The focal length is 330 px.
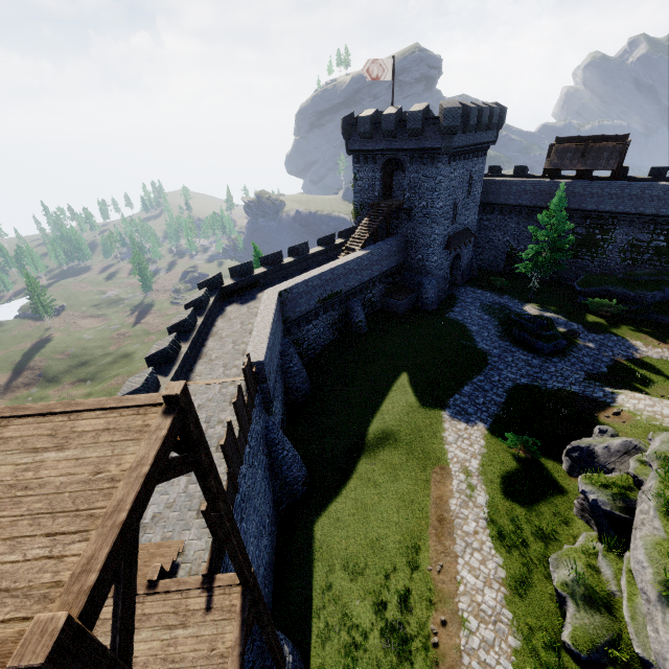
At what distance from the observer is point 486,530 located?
14.8 m

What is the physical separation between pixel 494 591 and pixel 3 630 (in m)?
15.4

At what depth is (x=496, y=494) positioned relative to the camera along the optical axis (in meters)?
16.2

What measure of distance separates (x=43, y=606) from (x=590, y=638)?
1583 cm

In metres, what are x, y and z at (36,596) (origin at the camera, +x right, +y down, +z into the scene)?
(-2.69, 2.36, 3.01)

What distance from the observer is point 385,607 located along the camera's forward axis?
13.6 m

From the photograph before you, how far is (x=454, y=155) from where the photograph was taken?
2805 centimetres

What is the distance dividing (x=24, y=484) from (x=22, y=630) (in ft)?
6.06

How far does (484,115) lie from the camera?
28.6 m

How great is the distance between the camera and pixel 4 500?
3871 millimetres

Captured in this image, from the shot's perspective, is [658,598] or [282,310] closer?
[658,598]

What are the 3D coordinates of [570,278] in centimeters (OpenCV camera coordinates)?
(2647, -628, 3756)

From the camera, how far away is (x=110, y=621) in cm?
762

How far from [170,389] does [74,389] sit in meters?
79.3

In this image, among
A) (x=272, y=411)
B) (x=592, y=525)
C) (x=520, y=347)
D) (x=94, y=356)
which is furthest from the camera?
(x=94, y=356)

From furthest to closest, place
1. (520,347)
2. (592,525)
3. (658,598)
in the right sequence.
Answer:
(520,347), (592,525), (658,598)

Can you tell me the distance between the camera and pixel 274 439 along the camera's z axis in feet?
56.3

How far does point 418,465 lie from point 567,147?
35857 millimetres

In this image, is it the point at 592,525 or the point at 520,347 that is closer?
the point at 592,525

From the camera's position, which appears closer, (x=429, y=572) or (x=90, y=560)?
(x=90, y=560)

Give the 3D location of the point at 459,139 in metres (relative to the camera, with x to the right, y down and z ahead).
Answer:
(10.32, -16.10, 27.62)

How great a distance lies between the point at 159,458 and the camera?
4348 mm

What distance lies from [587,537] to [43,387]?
287 ft
